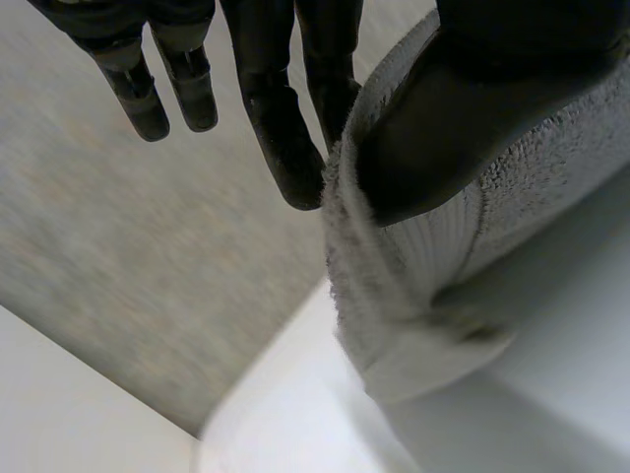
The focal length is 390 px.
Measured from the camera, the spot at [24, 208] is 56 centimeters away.
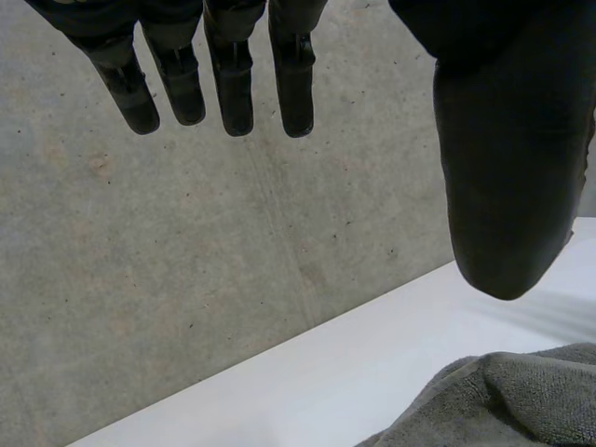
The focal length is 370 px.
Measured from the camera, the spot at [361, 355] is 58 centimeters away.
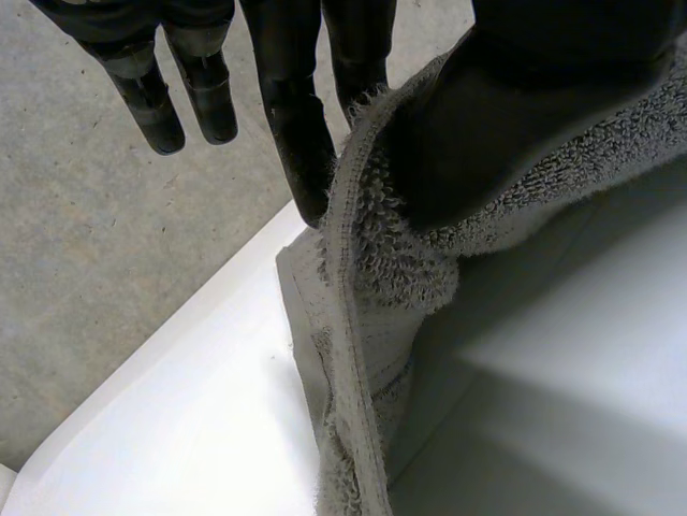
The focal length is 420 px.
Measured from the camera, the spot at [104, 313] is 59 centimeters away.
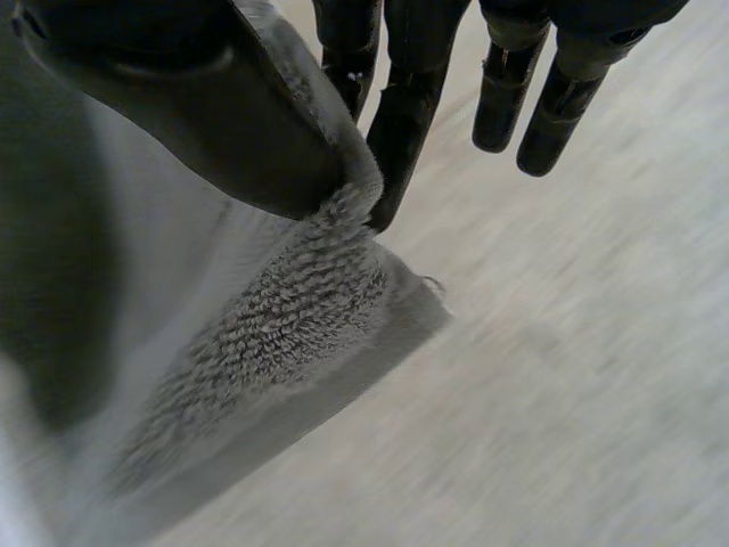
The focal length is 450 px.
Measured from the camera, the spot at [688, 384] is 48 centimeters away.
